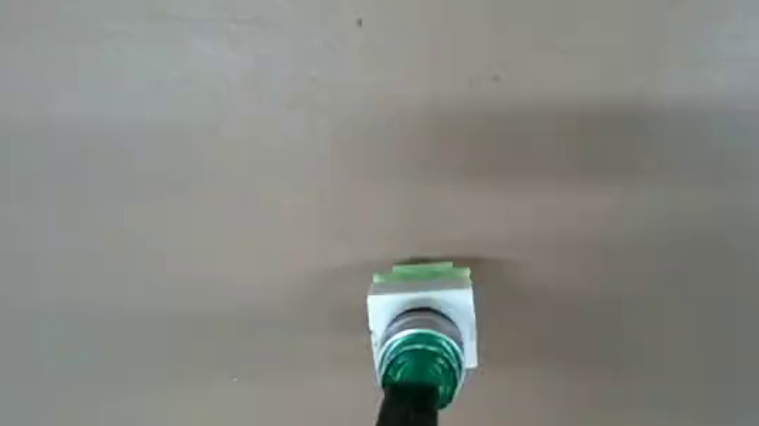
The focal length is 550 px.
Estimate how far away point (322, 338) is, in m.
0.237
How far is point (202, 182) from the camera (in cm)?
22.0
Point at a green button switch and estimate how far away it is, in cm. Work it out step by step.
Position in the image: (423, 341)
Edge pixels: (382, 348), (463, 379)
Size in pixels = sqrt((463 - 382)^2 + (379 - 348)^2) = 87 px
Actual size: about 2.7 cm
Depth = focal length * actual size / size in pixels = 550 * 2.7 / 87 = 17.1 cm
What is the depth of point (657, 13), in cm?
20.8
